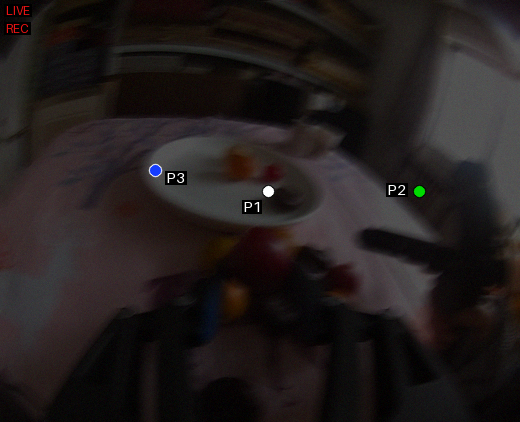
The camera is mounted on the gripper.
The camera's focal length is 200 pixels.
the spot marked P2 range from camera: 28.1 inches
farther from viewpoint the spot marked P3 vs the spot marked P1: The spot marked P1
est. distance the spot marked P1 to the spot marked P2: 34.0 inches
